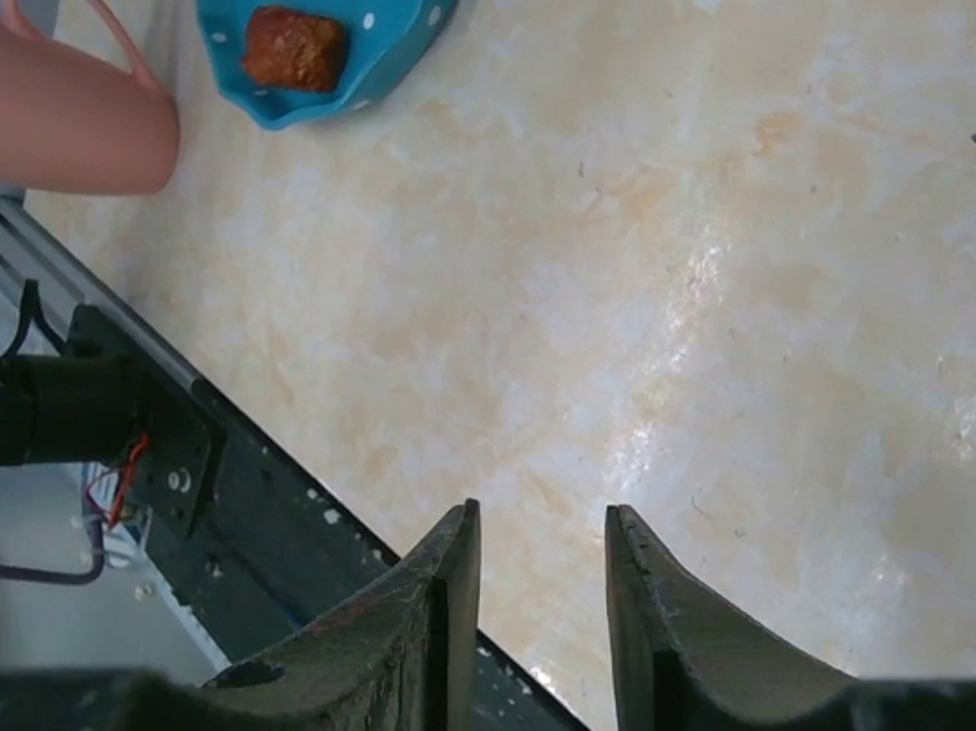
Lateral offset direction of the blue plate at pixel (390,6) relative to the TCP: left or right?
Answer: I'm going with left.
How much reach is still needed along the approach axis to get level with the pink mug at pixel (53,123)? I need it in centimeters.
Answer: The pink mug at pixel (53,123) is 29.0 centimeters ahead.
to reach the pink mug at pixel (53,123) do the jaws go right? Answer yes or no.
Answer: No
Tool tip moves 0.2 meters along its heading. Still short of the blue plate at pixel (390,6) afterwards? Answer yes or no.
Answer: Yes
